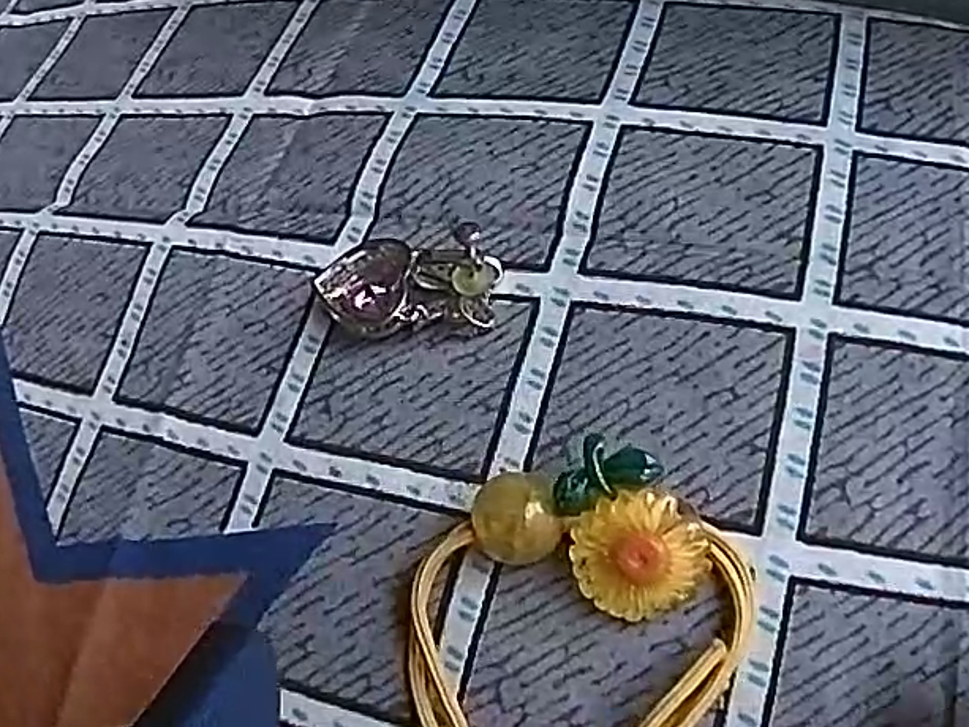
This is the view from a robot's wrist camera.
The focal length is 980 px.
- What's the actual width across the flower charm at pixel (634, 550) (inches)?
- 0.7 inches.
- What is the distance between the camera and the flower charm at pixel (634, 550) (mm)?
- 131 millimetres.
